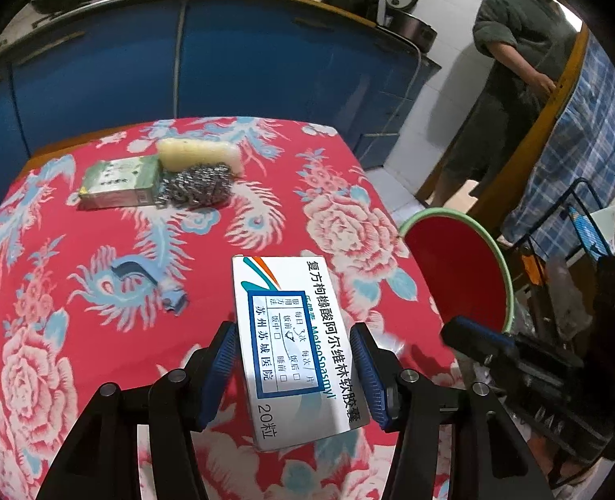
Estimate the true distance between point x=332, y=383 and point x=218, y=270.
1: 65.8 centimetres 2: 30.0 centimetres 3: 13.7 centimetres 4: 144.5 centimetres
3: 13.7 centimetres
Depth of point x=302, y=441 from the viewer?
1: 4.3 centimetres 2: 13.8 centimetres 3: 25.0 centimetres 4: 7.7 centimetres
4: 7.7 centimetres
What's the z-distance of point x=207, y=219 from the camera?
1: 90.9 centimetres 2: 45.0 centimetres 3: 22.3 centimetres 4: 11.0 centimetres
3: 22.3 centimetres
